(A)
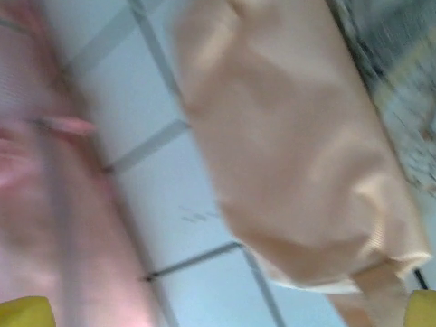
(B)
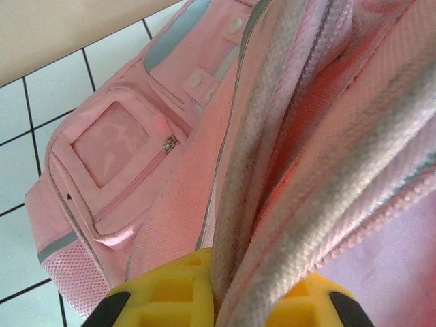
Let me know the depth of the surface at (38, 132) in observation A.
28.0 centimetres
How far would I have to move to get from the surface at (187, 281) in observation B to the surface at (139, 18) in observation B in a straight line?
42.2 centimetres
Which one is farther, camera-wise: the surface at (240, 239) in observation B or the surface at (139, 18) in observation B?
The surface at (139, 18) in observation B
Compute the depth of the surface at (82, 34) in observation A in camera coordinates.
32.6 centimetres
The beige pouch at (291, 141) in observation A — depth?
21.4 centimetres
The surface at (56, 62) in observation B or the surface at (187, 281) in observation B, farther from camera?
The surface at (56, 62) in observation B
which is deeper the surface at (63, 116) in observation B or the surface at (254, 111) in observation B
The surface at (63, 116) in observation B
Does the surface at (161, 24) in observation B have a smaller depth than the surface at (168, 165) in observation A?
No
